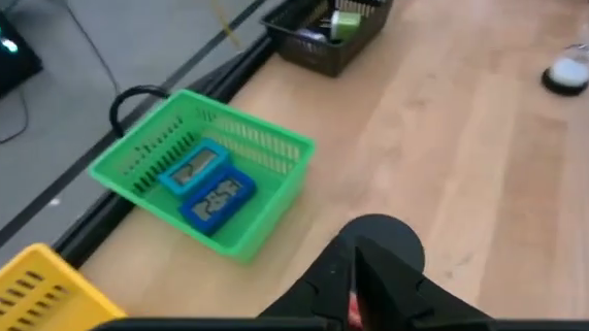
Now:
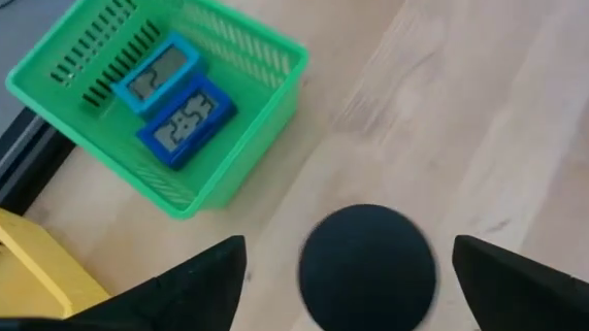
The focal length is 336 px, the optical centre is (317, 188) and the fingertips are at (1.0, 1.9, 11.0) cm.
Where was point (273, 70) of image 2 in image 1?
[286, 159]
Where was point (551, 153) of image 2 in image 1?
[489, 207]
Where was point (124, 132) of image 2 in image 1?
[168, 207]
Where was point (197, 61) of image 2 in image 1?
[226, 156]
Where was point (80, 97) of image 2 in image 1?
[132, 184]
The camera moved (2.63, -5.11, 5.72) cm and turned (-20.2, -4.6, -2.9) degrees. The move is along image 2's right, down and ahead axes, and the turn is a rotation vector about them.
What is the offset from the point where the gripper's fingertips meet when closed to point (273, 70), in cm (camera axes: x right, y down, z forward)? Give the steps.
In image 1: (286, 159)
Lens distortion: small
Without the rotation = (286, 159) rotated by (20.2, 4.6, 2.9) degrees = (316, 30)
Disparity in x = 316 - 273 = 43 px
Pixels from centre = 316 - 317 = -1 px
Depth = (focal length × move right - pixels from centre × move ahead) / disparity = (336 × 2.63 - (-1) × 5.72) / 43 = (883.68 - (-5.72)) / 43 = 889.4 / 43 = 20.7 cm
Right of the camera = (x - centre x) × depth / focal length = (273 - 317) × 20.7 / 336 = -2.7 cm
Down from the camera = (y - centre y) × depth / focal length = (70 - 188) × 20.7 / 336 = -7.3 cm
From the fingertips = (right, down, depth) - fingertips = (-2.7, -7.3, 20.7) - (1.0, 1.9, 11.0) = (-3.7, -9.2, 9.7) cm
Between the fingers? no
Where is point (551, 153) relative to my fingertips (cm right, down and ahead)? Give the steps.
In image 1: (489, 207)
Lens distortion: small
Without the rotation = (489, 207) rotated by (20.2, 4.6, 2.9) degrees = (534, 94)
Disparity in y = 94 - 153 = -59 px
Pixels from centre = 94 - 188 = -94 px
Depth = (focal length × move down - pixels from centre × move ahead) / disparity = (336 × (-5.11) - (-94) × 5.72) / (-59) = (-1716.96 - (-537.68)) / (-59) = -1179.28 / (-59) = 20.0 cm
Right of the camera ≈ 14.1 cm
Down from the camera ≈ -2.1 cm
From the fingertips = (right, down, depth) - fingertips = (14.1, -2.1, 20.0) - (1.0, 1.9, 11.0) = (13.1, -4.0, 9.0) cm
Between the fingers? no
